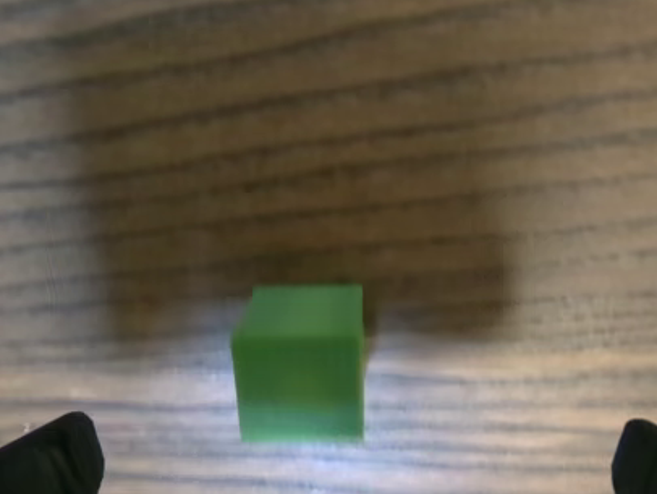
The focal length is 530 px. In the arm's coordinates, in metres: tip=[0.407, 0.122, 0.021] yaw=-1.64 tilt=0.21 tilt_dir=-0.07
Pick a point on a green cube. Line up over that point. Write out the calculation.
Green cube: pixel (303, 361)
Going straight down, the gripper lands at: (355, 417)
Gap right in the picture ≈ -0.011 m
Gap up in the picture ≈ 0.011 m
Picture right, in the arm's axes = (cos(yaw), sin(yaw)) = (cos(-1.64), sin(-1.64)) = (-0.069, -0.998)
Picture up, in the arm's axes = (-sin(yaw), cos(yaw)) = (0.998, -0.069)
Move = gap right × picture right + gap up × picture up = -0.011 × (-0.069, -0.998) + 0.011 × (0.998, -0.069) = (0.012, 0.010) m
Target = tip + move = (0.407, 0.122) + (0.012, 0.010) = (0.419, 0.132) m
Distance to move = √(0.012² + 0.010²) = 0.016 m
Lined up before moving (within 0.02 m)? 0.016 < 0.02, so yes
